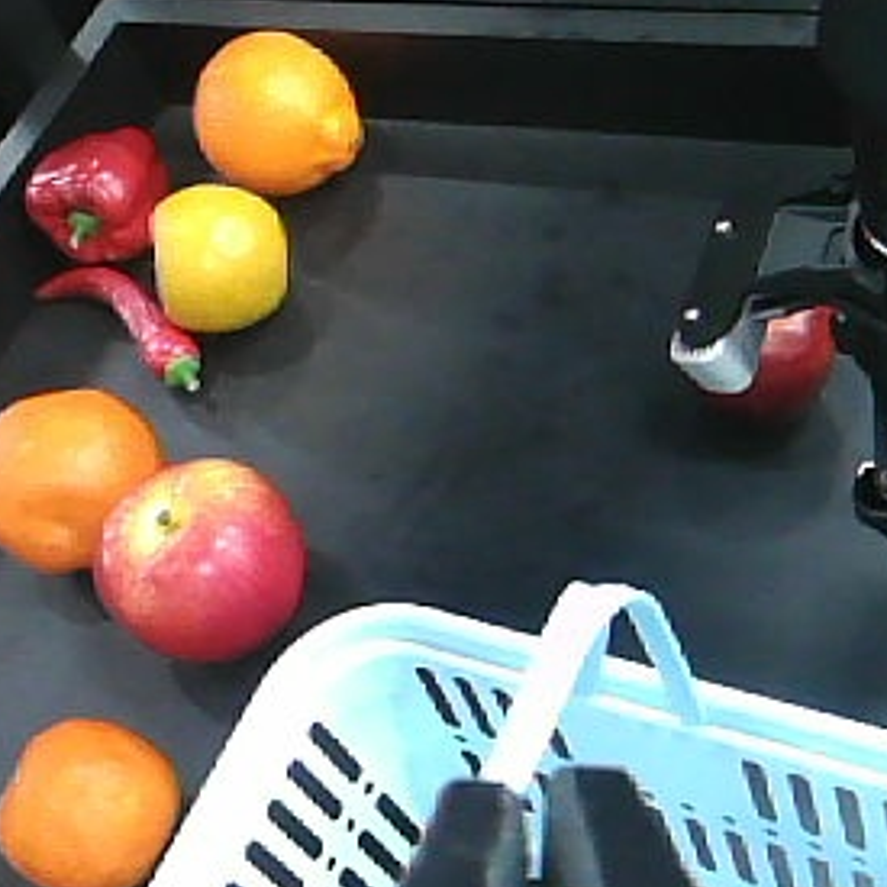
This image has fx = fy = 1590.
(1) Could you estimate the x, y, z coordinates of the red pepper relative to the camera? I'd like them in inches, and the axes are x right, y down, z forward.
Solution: (-10.2, -6.7, 37.0)
